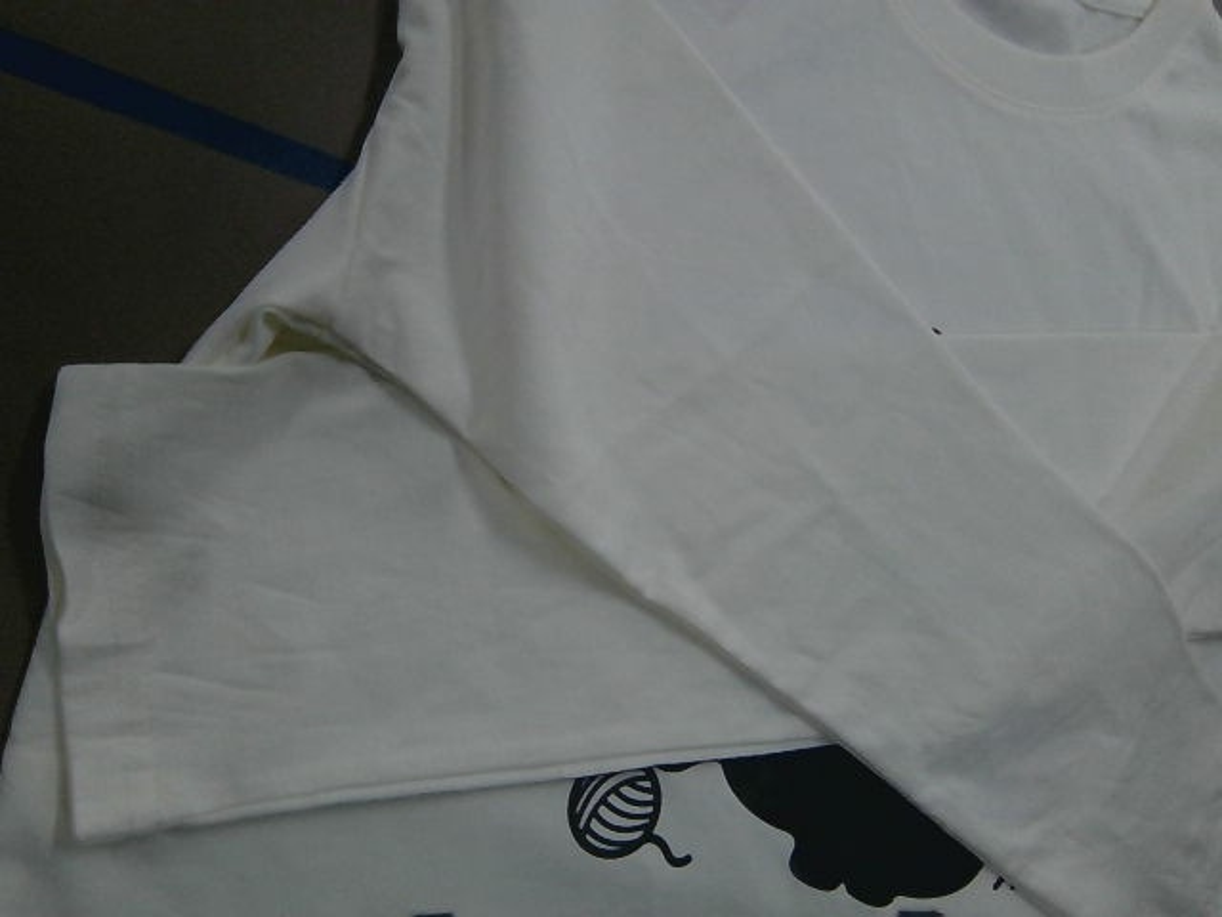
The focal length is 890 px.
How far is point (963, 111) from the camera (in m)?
0.331
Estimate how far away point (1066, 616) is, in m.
0.341
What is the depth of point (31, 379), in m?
0.212
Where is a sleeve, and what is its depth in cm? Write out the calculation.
Position in the image: (569, 287)
Edge pixels: (627, 759), (683, 39)
Size in the image = sqrt((683 - 627)^2 + (759 - 39)^2) = 722 px
Actual size: about 22.6 cm
Depth = focal length * actual size / size in the image = 890 * 22.6 / 722 = 27.9 cm
